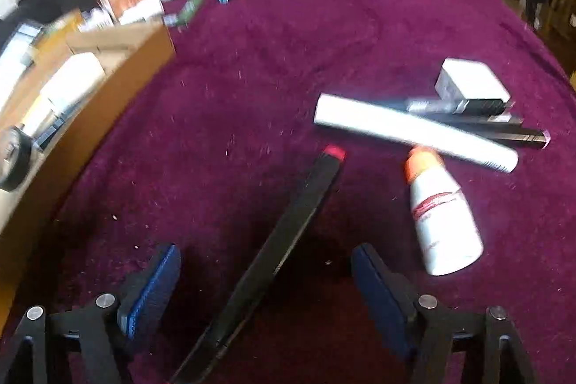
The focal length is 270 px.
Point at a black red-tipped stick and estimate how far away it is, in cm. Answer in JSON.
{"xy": [269, 265], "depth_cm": 11.1}
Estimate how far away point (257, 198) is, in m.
0.145
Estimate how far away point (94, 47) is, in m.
0.251
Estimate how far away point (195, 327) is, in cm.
11.0
